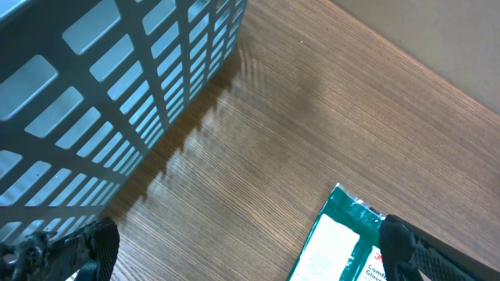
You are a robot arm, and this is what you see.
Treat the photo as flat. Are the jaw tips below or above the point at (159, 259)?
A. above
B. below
A
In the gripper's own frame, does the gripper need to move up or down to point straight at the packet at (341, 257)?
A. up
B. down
B
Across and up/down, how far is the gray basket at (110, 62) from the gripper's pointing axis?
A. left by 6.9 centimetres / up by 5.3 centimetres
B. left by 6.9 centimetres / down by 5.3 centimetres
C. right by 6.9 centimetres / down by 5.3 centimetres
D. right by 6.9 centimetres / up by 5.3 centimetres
A
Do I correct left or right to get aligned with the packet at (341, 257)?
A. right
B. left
A
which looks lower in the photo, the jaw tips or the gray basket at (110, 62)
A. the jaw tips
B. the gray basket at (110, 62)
A
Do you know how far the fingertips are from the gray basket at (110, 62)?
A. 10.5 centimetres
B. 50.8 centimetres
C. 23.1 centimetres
A
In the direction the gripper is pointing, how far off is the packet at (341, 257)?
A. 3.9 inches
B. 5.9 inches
B
